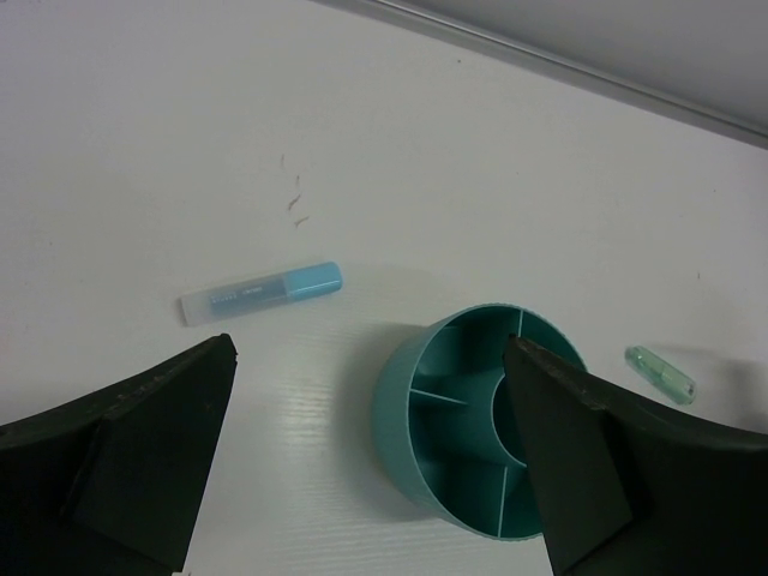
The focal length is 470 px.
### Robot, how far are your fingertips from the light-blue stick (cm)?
21.6

